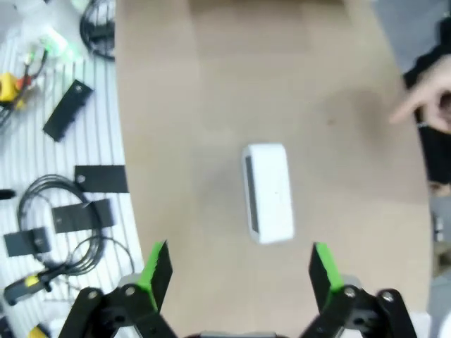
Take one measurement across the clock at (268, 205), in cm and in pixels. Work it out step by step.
Real size ~ 13.3 cm
Opposite edges: (262, 143), (273, 242)
Size in pixels = sqrt((273 - 262)**2 + (242 - 143)**2) = 100 px
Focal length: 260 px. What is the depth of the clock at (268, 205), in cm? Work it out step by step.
Depth = focal length * real size / size in pixels = 260 * 13.3 / 100 = 34.6 cm
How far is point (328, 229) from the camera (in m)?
0.41
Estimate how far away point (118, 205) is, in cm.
51.2
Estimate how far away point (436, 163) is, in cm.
48.7
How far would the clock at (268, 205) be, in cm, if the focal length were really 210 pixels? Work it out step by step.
Depth = focal length * real size / size in pixels = 210 * 13.3 / 100 = 27.9 cm
